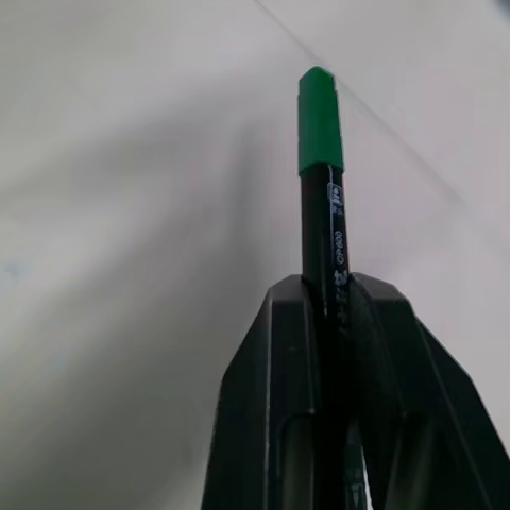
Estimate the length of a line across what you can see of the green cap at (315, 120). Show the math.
True size: about 1.1 cm
Endpoints: (298, 122), (339, 119)
Size in pixels = sqrt((339 - 298)^2 + (122 - 119)^2) = 41 px
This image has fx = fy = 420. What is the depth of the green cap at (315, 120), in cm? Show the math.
Depth = focal length * true size / size in pixels = 420 * 1.1 / 41 = 11.3 cm
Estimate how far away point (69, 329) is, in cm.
15.9
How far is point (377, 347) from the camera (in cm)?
6.5
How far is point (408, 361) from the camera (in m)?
0.06
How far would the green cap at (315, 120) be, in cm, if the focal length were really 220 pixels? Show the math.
Depth = focal length * true size / size in pixels = 220 * 1.1 / 41 = 5.9 cm
